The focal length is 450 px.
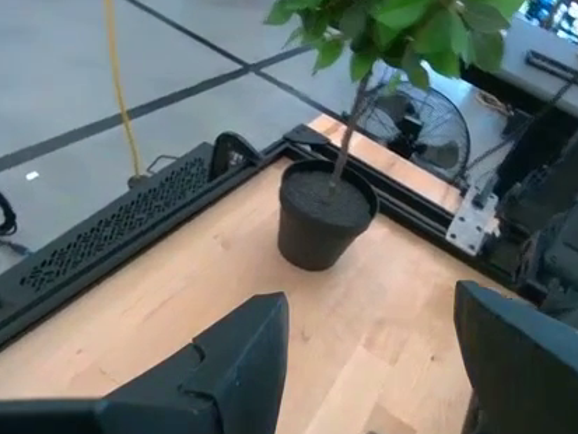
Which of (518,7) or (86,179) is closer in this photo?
(518,7)

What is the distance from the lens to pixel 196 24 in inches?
117.47

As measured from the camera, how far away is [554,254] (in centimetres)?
29.1

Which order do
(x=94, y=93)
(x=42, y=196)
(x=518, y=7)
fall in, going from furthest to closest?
(x=94, y=93), (x=42, y=196), (x=518, y=7)

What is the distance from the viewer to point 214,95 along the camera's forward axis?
2390 mm

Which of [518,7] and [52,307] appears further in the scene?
[52,307]

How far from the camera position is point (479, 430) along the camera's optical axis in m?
0.28

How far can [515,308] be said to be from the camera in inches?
3.33

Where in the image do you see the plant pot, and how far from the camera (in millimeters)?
[325,214], 502 millimeters

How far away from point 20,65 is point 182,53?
2.695 ft

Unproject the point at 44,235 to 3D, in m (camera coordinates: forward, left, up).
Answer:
(1.491, 0.769, -0.060)

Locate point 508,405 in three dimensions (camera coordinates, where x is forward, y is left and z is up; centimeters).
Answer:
(7.8, -3.9, -3.4)

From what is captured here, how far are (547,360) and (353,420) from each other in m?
0.41

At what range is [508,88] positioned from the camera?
37.22 inches

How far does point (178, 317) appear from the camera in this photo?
0.47 metres

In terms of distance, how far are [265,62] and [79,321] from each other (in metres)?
2.63

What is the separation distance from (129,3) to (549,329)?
3.37m

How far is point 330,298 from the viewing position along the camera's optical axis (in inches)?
21.16
